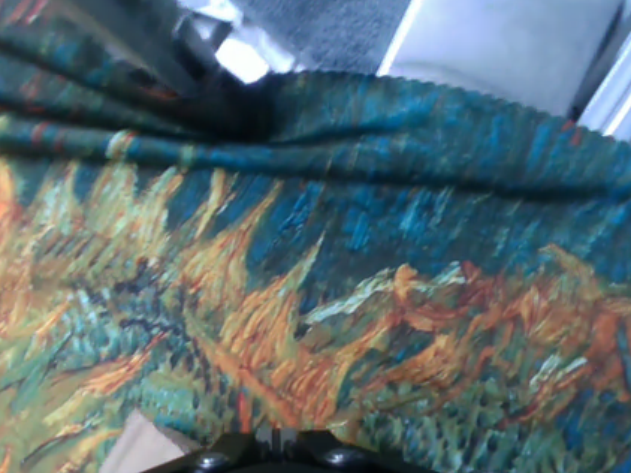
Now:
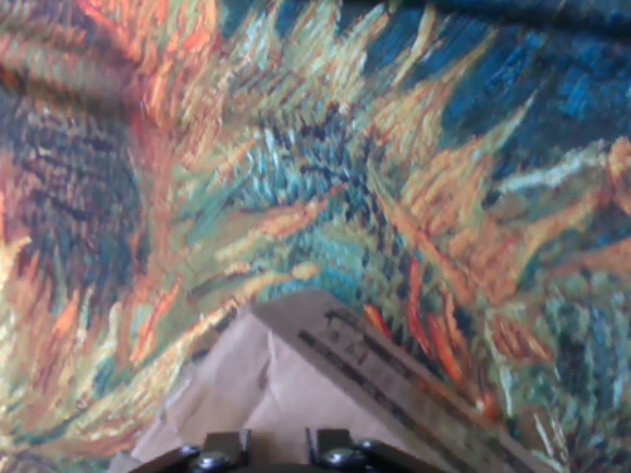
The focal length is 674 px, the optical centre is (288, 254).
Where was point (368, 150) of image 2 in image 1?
[183, 299]
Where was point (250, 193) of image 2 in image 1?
[72, 354]
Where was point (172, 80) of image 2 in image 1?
out of view
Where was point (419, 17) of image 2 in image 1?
[210, 175]
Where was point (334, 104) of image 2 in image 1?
[143, 259]
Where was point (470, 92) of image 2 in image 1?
[267, 236]
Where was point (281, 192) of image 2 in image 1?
[104, 348]
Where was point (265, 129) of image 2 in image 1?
[78, 290]
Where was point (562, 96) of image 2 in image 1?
[347, 234]
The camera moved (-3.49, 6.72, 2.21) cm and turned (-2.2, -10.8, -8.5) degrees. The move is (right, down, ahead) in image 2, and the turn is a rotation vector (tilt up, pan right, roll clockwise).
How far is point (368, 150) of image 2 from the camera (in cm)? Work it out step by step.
In image 1: (183, 299)
Lens distortion: small
Without the rotation = (183, 299) rotated by (2.2, 10.8, 8.5) degrees = (307, 266)
Disparity in y = 266 - 150 = 116 px
Pixels from centre = 266 - 254 = 12 px
Depth = (focal length * move down - pixels from centre * move ahead) / disparity = (674 * 6.72 - 12 * 2.21) / 116 = (4529.28 - 26.52) / 116 = 4502.76 / 116 = 38.8 cm
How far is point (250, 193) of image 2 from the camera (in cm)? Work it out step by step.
In image 1: (72, 354)
Lens distortion: small
Without the rotation = (72, 354) rotated by (2.2, 10.8, 8.5) degrees = (196, 302)
Disparity in y = 302 - 193 = 109 px
Pixels from centre = 302 - 254 = 48 px
Depth = (focal length * move down - pixels from centre * move ahead) / disparity = (674 * 6.72 - 48 * 2.21) / 109 = (4529.28 - 106.08) / 109 = 4423.2 / 109 = 40.6 cm
